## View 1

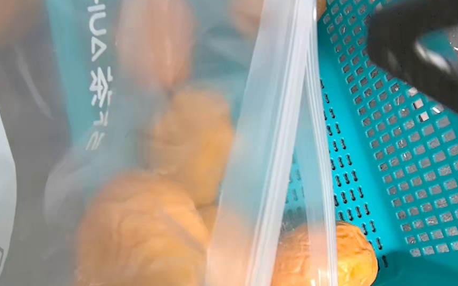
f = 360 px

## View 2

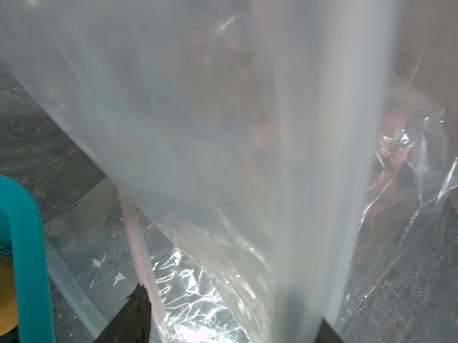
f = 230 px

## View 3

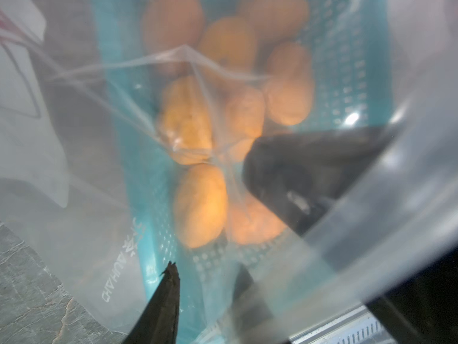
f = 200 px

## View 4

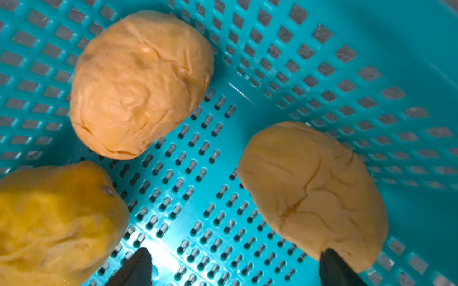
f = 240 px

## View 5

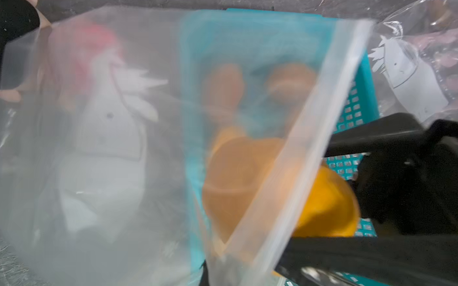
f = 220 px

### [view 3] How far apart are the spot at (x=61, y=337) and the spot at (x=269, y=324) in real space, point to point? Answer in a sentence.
The distance separating the spot at (x=61, y=337) and the spot at (x=269, y=324) is roughly 28.9 centimetres.

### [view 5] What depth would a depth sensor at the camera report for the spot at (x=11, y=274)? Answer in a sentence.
Relative to the camera, the spot at (x=11, y=274) sits at a depth of 26.9 centimetres.

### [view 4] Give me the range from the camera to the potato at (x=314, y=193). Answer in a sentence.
The estimated depth of the potato at (x=314, y=193) from the camera is 11.3 centimetres.

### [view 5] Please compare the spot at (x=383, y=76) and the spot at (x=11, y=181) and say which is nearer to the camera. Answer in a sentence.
Of the spot at (x=383, y=76) and the spot at (x=11, y=181), nearest the camera position is the spot at (x=11, y=181).

